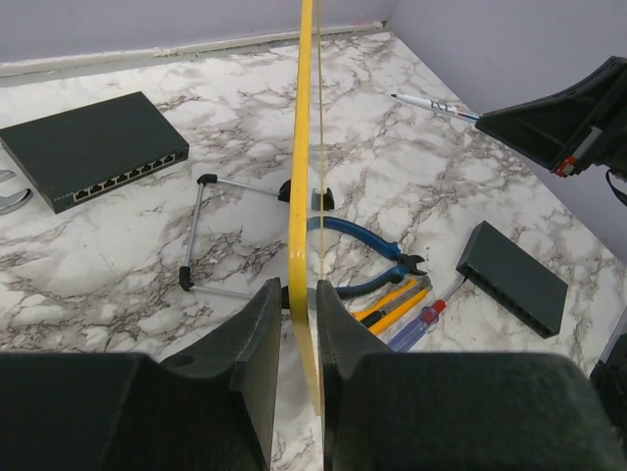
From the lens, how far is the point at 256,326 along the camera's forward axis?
10.0 centimetres

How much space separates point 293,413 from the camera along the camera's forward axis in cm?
36.7

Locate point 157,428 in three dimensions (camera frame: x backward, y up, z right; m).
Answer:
(-0.045, -0.022, -0.019)

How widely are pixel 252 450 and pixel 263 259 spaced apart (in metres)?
0.350

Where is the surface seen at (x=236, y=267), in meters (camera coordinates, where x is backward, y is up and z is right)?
(-0.424, -0.030, -0.088)

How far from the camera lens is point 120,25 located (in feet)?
1.680

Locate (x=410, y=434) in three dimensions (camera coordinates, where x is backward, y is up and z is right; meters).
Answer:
(-0.031, -0.016, 0.008)

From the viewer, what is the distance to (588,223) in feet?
2.439

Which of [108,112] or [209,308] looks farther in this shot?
[108,112]

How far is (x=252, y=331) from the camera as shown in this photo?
0.315 feet

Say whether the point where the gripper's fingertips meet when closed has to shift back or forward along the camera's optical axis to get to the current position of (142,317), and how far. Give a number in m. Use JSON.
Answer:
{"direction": "forward", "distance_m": 0.214}

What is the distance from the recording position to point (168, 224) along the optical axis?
42.2 centimetres

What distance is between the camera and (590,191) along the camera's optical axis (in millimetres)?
724

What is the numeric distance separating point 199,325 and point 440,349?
283mm

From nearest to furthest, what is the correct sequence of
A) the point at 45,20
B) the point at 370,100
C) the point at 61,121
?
the point at 61,121
the point at 45,20
the point at 370,100

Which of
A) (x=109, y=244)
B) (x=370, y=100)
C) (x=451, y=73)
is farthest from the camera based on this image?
(x=451, y=73)

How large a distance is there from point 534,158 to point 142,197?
0.407m

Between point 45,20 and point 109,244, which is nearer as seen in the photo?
point 109,244

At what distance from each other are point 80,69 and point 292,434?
513 mm

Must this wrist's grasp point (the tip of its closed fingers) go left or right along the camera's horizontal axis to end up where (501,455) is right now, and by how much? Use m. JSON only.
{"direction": "right", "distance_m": 0.021}

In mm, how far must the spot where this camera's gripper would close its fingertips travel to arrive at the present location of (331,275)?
317

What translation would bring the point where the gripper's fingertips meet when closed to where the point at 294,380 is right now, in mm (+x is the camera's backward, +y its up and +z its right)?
(-236, -121, -16)

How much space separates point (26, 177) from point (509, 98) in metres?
0.816

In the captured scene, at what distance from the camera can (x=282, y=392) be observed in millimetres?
373

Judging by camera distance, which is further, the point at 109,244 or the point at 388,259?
the point at 388,259

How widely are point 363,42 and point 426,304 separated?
1.866ft

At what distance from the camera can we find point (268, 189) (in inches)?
19.30
